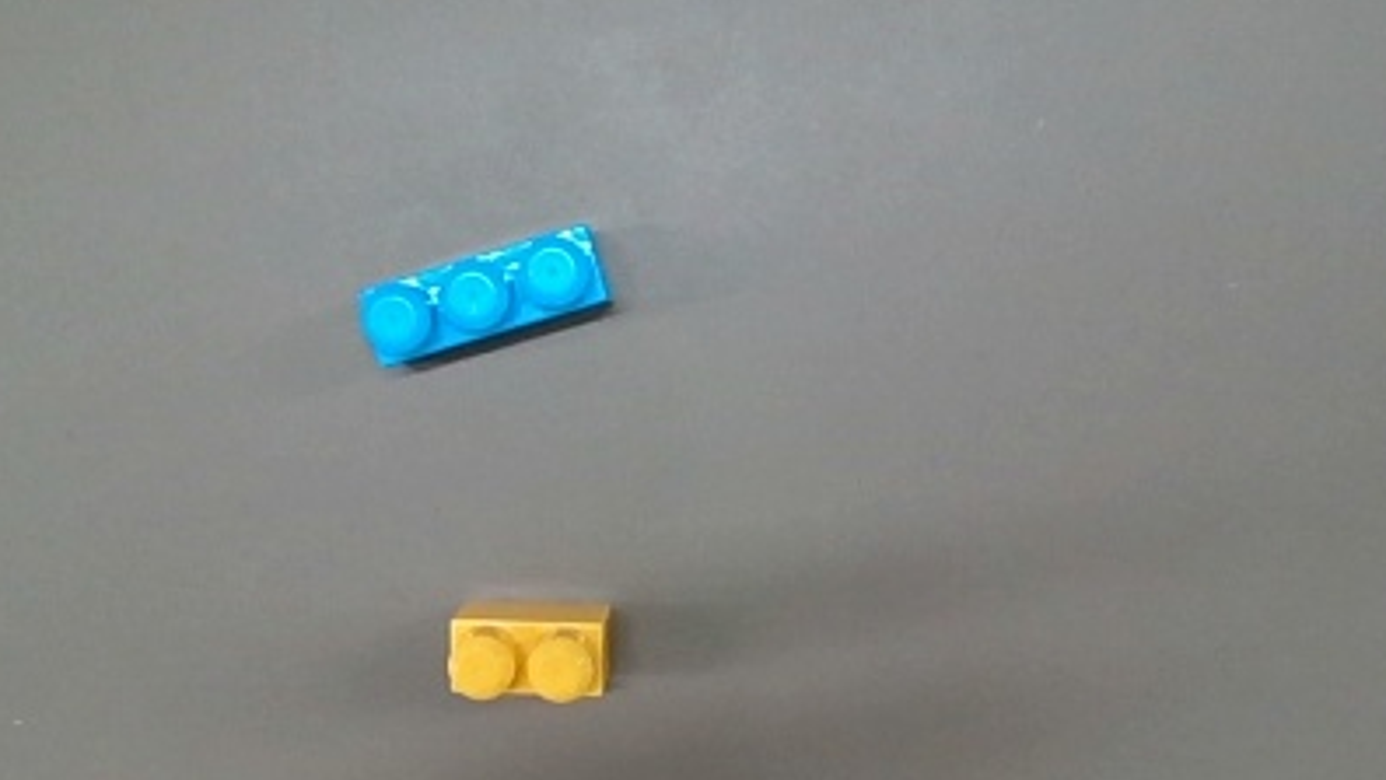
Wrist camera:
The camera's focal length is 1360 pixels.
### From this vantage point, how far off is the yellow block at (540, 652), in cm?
54.2 cm.

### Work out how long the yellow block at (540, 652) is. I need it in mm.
61 mm.

